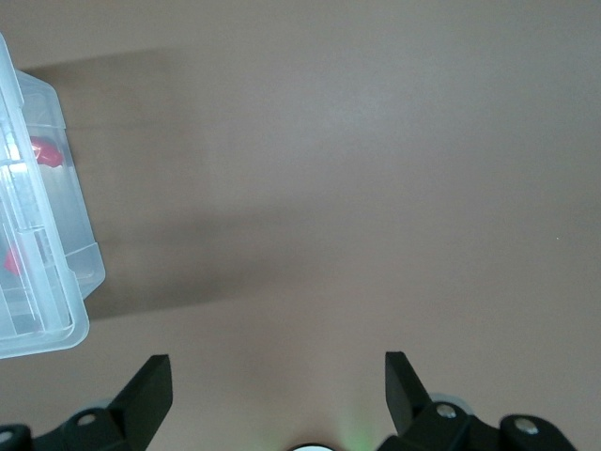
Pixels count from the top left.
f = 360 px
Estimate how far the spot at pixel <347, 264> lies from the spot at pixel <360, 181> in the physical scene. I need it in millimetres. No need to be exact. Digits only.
141
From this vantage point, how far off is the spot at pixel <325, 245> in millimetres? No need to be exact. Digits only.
615
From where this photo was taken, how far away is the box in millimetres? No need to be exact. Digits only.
481
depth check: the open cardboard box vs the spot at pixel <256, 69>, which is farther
Not in frame
